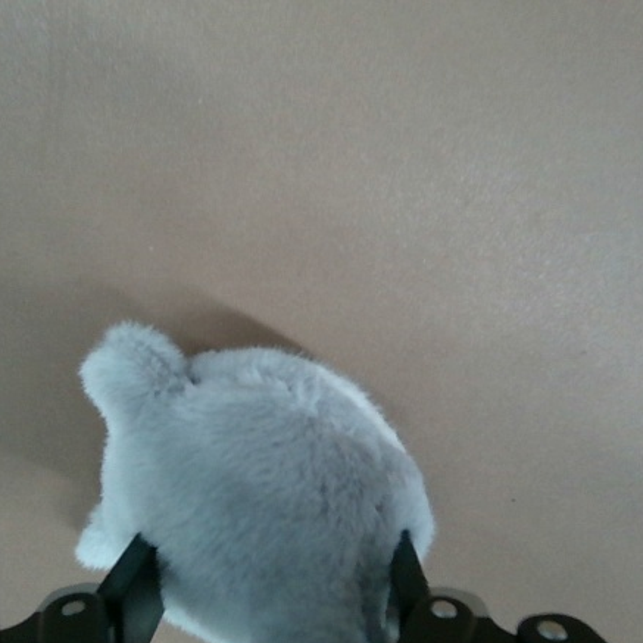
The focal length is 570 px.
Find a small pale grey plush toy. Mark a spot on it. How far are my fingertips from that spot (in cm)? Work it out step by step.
Where the fingertips would meet: pixel (273, 575), depth ≈ 16.4 cm
Small pale grey plush toy: pixel (272, 492), depth ≈ 13.8 cm
Ahead = object depth − fingertip depth = 13.8 − 16.4 = -2.6 cm
Right of the fingertips ≈ 0.2 cm
Down from the fingertips ≈ -3.0 cm
Total distance = √(ahead² + right² + down²) = √((-2.6)² + 0.2² + (-3.0)²) = 4.0 cm
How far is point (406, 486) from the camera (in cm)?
15.4
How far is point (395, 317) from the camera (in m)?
0.176
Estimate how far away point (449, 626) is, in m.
0.109
